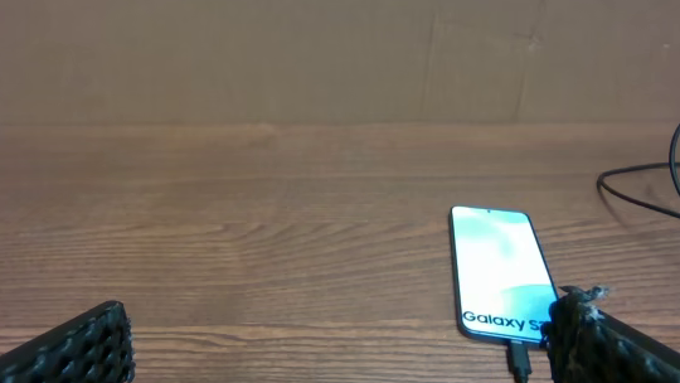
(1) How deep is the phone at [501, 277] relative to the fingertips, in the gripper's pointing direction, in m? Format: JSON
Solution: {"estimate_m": 0.189}
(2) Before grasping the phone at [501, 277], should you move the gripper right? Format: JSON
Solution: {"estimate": true}
